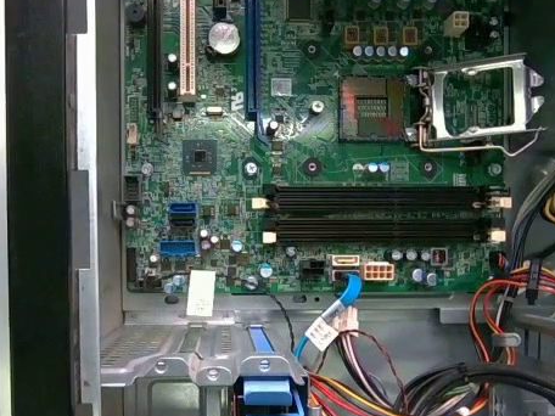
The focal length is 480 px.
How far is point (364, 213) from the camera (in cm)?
30.8
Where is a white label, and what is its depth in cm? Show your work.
Location: (202, 280)
Endpoints: (199, 315), (203, 270)
Size in pixels = sqrt((203 - 199)**2 + (315 - 270)**2) = 45 px
Physical size ~ 2.4 cm
Depth = focal length * physical size / size in pixels = 480 * 2.4 / 45 = 25.6 cm
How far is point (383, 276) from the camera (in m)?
0.299
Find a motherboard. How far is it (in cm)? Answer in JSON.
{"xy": [278, 174], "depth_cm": 30.7}
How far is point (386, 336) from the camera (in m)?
0.322
